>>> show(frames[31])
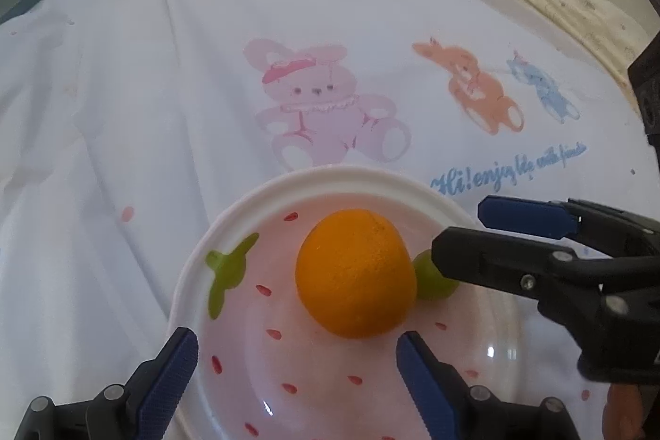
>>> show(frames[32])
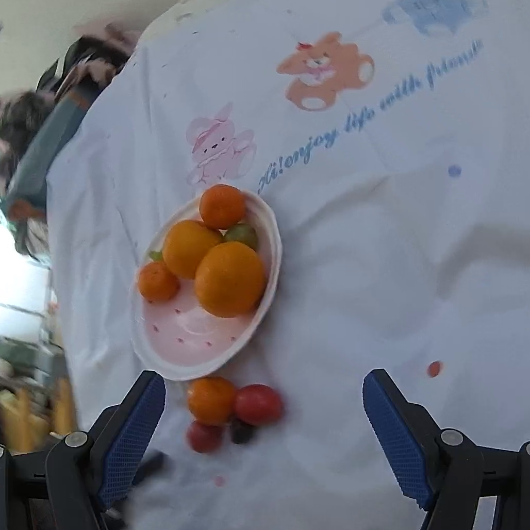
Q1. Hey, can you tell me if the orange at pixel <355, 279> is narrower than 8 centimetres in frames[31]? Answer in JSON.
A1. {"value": true}

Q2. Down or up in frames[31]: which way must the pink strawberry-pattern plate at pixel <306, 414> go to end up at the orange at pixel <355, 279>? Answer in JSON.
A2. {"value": "up"}

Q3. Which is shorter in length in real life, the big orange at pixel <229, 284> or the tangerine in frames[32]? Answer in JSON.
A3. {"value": "tangerine"}

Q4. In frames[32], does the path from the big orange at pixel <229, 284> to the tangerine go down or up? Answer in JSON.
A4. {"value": "up"}

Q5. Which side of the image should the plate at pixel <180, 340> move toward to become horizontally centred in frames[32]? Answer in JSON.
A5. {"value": "right"}

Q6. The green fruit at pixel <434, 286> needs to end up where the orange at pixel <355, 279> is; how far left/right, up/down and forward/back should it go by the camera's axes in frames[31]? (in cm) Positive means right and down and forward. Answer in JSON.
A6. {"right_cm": -5.2, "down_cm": -0.7, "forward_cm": -2.9}

